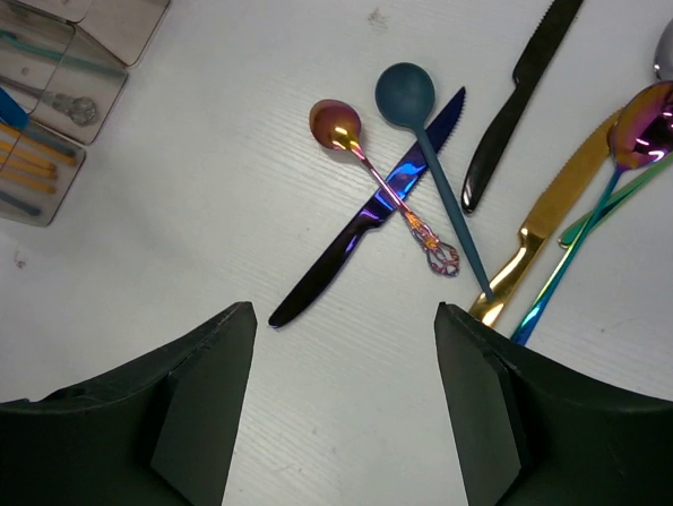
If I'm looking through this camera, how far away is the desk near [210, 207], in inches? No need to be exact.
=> 13 in
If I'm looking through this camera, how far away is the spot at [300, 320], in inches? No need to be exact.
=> 12 in
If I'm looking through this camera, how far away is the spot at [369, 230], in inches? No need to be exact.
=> 12 in
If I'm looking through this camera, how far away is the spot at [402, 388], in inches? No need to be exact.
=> 11 in
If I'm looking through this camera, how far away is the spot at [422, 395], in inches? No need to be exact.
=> 11 in
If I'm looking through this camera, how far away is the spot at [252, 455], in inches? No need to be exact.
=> 12 in
